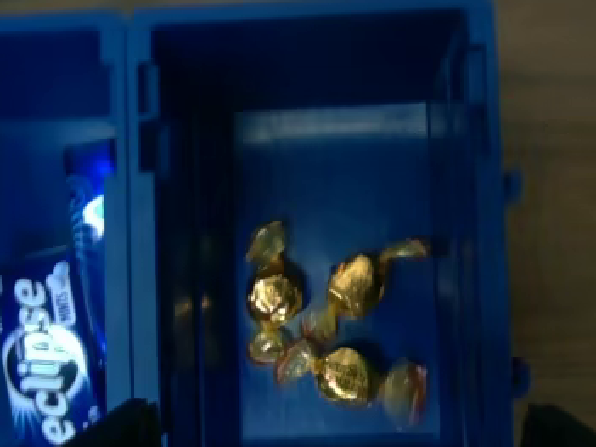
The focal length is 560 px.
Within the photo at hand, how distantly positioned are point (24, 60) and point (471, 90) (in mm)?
137

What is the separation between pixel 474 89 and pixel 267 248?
110 mm

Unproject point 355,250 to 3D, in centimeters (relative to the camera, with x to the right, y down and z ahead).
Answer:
(2.4, 1.1, 22.4)

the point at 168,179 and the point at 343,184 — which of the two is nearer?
the point at 168,179

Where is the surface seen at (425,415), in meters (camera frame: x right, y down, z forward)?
(0.051, 0.076, 0.216)

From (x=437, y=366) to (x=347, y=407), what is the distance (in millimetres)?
39

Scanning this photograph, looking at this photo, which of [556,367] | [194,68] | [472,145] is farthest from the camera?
[556,367]

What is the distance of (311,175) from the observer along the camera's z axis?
0.228 metres

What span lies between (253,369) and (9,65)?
138 millimetres

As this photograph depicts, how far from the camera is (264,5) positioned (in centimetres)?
15.6

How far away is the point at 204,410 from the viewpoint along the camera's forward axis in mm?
182

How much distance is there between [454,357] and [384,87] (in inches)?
4.00

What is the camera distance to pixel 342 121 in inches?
9.00

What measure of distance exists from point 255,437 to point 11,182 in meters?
0.146

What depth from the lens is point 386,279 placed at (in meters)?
0.222

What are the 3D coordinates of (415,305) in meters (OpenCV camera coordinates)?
(0.047, 0.033, 0.220)

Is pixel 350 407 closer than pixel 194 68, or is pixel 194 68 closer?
pixel 194 68

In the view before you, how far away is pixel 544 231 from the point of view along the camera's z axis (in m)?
0.221

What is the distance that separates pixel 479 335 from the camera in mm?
144

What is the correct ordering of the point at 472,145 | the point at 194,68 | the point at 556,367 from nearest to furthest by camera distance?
the point at 472,145
the point at 194,68
the point at 556,367

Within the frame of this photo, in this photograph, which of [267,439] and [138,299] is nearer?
[138,299]

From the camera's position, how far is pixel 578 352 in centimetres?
21.6

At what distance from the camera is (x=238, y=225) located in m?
0.229
